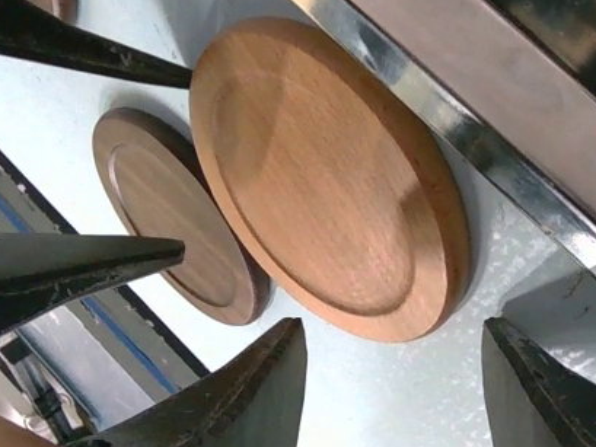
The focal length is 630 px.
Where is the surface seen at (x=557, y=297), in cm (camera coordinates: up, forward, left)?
(-1.5, 12.4, -5.4)

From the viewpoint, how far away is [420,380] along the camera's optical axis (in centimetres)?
18.4

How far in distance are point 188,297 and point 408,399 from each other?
0.110 metres

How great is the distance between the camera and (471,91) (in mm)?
101

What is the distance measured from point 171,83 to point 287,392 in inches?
3.43

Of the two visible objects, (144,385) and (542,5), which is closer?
(542,5)

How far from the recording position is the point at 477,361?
15.7 centimetres

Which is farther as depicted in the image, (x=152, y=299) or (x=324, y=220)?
(x=152, y=299)

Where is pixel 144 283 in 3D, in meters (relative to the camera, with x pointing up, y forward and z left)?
(-0.031, 0.332, 0.076)

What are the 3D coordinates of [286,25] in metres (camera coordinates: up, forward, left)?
(0.042, 0.137, 0.002)

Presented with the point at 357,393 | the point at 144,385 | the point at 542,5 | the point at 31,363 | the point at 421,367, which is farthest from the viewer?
the point at 31,363

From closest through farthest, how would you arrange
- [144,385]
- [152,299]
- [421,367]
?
[421,367], [152,299], [144,385]

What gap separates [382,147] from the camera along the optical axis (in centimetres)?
12.8

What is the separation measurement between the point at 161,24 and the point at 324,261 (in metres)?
0.079

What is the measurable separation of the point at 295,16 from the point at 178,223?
113mm

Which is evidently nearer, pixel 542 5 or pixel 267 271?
pixel 542 5

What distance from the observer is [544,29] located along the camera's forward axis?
95 mm

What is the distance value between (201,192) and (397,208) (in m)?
0.087

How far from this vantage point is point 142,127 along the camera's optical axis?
21.4 cm

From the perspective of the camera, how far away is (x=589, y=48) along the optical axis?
0.299 feet

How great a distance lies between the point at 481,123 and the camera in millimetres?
101

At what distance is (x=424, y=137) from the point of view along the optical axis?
0.409 feet

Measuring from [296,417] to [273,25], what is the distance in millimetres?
83
